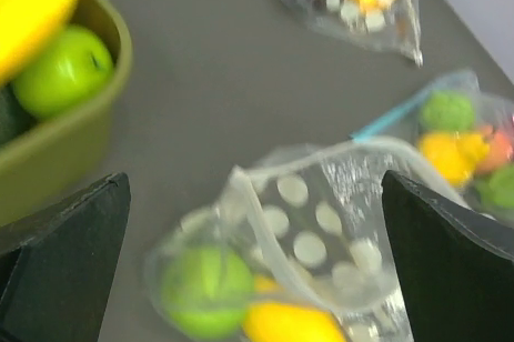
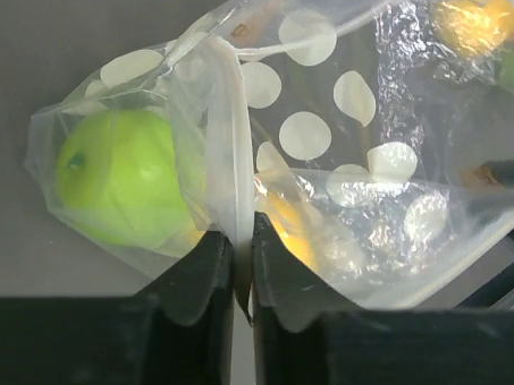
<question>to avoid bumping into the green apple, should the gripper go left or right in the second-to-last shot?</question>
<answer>right</answer>
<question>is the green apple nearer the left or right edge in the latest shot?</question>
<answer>left</answer>
